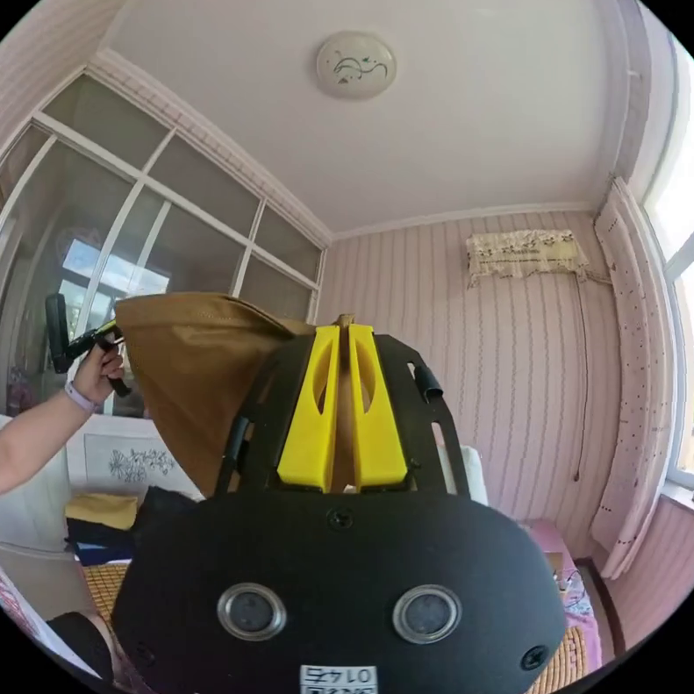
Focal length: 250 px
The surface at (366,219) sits 2.35 m from the camera.
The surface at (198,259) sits 1.56 m from the camera.
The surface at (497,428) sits 1.47 m from the camera.
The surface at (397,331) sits 2.01 m from the camera.
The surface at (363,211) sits 2.21 m from the camera.
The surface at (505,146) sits 1.11 m from the camera.
